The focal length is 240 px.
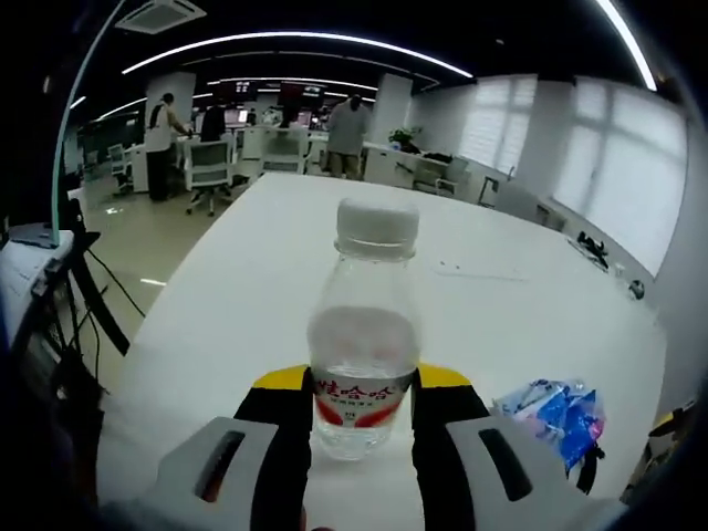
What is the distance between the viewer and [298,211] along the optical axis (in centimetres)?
55.7

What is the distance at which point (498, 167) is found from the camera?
2.893 m

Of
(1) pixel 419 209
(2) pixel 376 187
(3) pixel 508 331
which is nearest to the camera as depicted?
(3) pixel 508 331

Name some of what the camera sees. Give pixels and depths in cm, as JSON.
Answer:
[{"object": "glossy white table", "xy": [520, 321], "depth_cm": 34.3}]

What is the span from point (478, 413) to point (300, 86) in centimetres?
334.1

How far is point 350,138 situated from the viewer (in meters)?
2.392

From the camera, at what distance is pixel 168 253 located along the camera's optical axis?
1.503m

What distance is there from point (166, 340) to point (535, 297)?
0.663 m

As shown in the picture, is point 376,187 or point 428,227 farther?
point 376,187

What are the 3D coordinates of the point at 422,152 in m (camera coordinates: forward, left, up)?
(3.408, -0.971, 1.815)

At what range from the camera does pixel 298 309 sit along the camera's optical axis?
29.6cm

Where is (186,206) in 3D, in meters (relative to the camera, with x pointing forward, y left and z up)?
(2.268, 2.177, 0.726)

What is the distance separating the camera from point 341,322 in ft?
0.285

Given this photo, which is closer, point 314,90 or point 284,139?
point 284,139

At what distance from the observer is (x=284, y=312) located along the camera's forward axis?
28.5cm

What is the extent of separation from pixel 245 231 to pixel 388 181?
2998 mm

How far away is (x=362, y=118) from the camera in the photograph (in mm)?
2254

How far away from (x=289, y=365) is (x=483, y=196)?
3290mm
